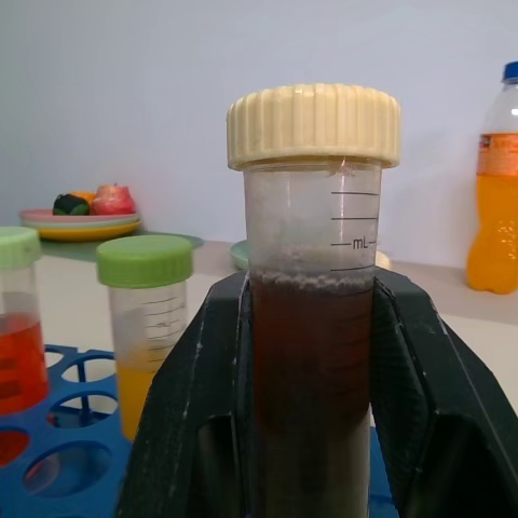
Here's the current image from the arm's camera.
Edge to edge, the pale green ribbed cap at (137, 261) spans 32 millimeters.
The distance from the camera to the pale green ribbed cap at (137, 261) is 141 millimeters.
